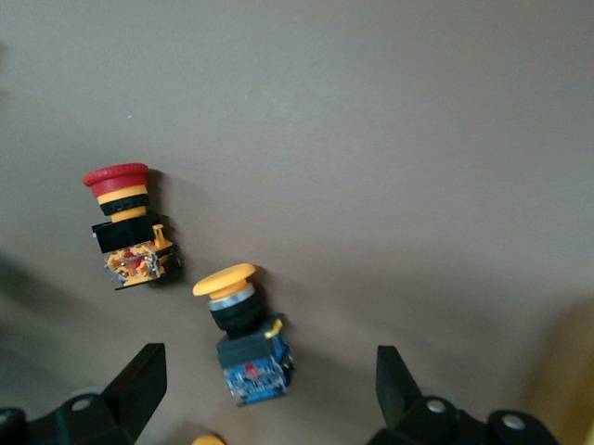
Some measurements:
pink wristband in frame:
no
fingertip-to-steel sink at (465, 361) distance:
no steel sink visible
